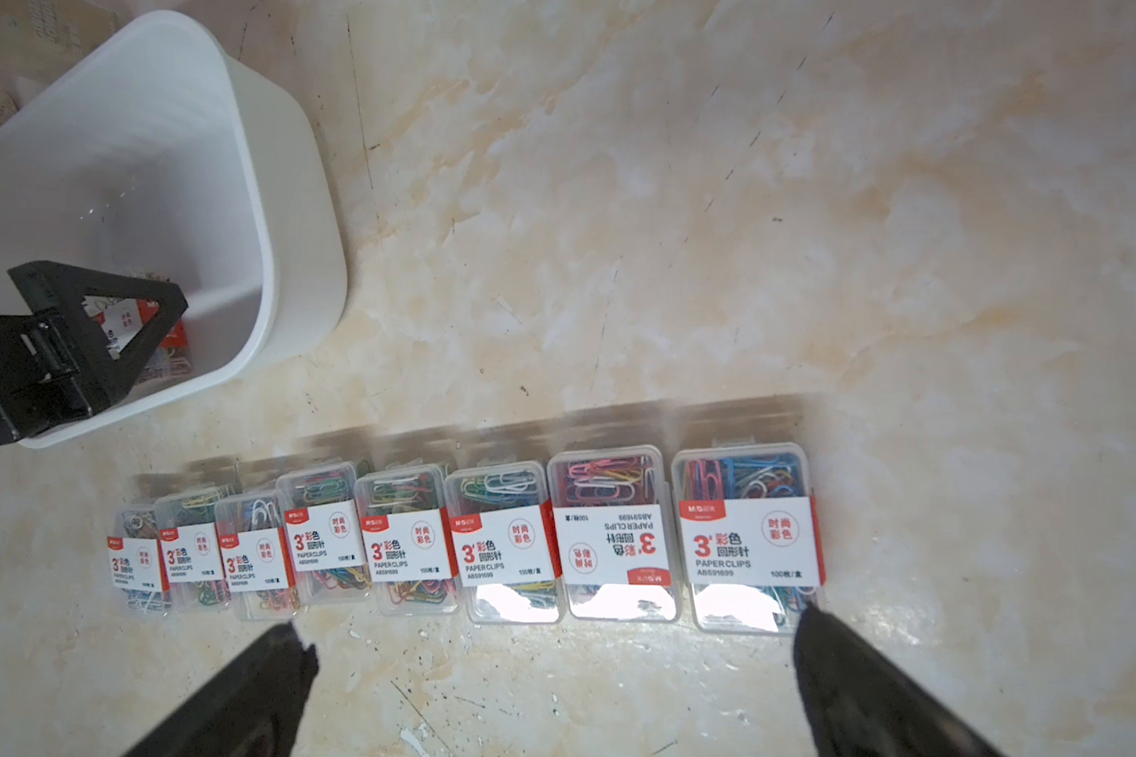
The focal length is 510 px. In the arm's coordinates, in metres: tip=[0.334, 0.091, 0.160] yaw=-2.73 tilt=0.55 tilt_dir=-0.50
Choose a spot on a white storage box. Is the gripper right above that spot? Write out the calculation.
White storage box: pixel (156, 169)
Going straight down, the gripper lands at: (662, 479)
Gap right in the image ≈ -0.334 m
Gap up in the image ≈ 0.160 m
Image right, in the arm's axes = (cos(yaw), sin(yaw)) = (cos(-2.73), sin(-2.73)) = (-0.916, -0.400)
Image up, in the arm's axes = (-sin(yaw), cos(yaw)) = (0.400, -0.916)
Move = gap right × image right + gap up × image up = -0.334 × (-0.916, -0.400) + 0.160 × (0.400, -0.916) = (0.370, -0.013) m
Goal = tip + move = (0.334, 0.091) + (0.370, -0.013) = (0.704, 0.078) m
Length of the move = √(0.370² + (-0.013)²) = 0.370 m
Lined up (within 0.02 m)? 0.370 ≥ 0.02, so no
